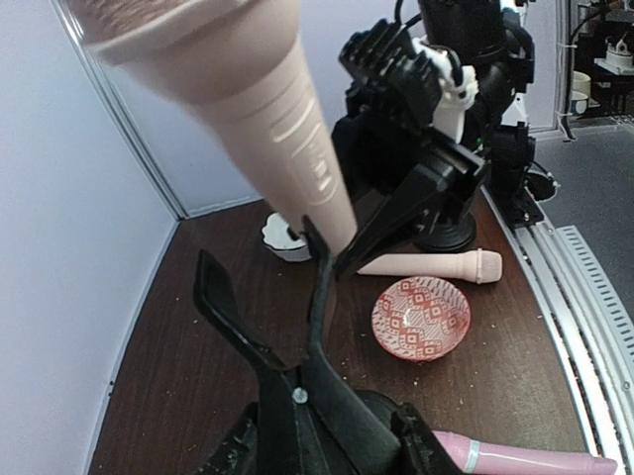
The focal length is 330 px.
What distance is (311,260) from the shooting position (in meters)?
0.573

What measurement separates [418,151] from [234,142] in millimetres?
122

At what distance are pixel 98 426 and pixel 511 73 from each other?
2.419 feet

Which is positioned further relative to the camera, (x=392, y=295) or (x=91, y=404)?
(x=91, y=404)

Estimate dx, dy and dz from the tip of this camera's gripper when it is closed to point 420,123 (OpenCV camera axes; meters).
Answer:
(0.042, -0.110, 0.049)

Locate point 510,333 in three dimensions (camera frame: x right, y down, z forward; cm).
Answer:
(23.8, 11.1, 37.6)

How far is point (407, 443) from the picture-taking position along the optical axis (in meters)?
0.072

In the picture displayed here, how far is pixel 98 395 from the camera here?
1.565 ft

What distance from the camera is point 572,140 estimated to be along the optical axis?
60.6cm

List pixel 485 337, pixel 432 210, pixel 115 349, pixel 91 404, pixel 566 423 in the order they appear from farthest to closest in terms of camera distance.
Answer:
pixel 115 349 → pixel 91 404 → pixel 485 337 → pixel 566 423 → pixel 432 210

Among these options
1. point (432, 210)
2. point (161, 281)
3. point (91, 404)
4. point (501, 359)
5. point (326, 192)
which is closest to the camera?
point (326, 192)

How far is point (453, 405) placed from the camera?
339mm

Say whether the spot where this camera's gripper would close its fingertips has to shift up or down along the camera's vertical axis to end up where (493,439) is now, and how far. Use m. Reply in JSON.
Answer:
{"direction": "down", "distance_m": 0.158}

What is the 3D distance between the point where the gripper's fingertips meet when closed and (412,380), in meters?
0.321

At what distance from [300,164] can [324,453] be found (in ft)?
0.268

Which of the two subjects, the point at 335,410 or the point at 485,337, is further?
the point at 485,337

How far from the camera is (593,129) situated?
61.3 centimetres

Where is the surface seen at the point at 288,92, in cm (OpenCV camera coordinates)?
(-0.9, -3.8, 7.5)

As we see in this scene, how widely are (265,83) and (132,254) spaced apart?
73.1 cm

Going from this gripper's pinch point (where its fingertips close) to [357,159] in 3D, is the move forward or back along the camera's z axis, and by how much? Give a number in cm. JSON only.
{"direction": "forward", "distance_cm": 10.8}

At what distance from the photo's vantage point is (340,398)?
3.02 inches

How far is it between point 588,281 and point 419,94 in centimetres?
44.3

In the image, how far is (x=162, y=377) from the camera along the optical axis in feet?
1.564

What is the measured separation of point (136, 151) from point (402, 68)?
80.1 cm

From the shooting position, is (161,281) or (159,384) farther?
(161,281)

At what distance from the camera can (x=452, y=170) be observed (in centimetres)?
16.8

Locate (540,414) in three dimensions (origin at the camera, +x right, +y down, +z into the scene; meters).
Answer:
(0.243, 0.189, 0.293)
